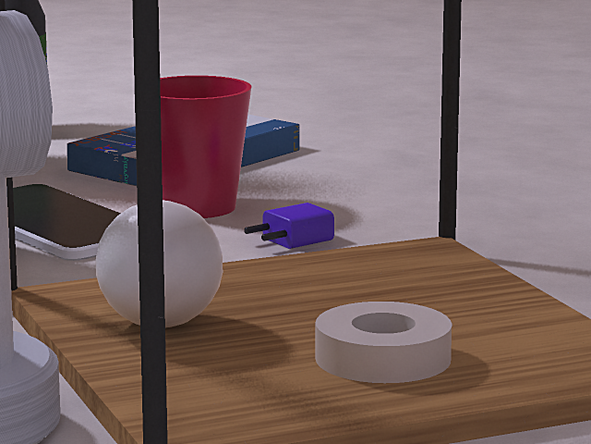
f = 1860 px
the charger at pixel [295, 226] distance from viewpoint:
115.4 centimeters.
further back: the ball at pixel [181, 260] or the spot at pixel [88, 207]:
The spot at pixel [88, 207].
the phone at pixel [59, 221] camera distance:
118.9 centimeters.
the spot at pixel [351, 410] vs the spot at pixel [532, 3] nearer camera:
The spot at pixel [351, 410].
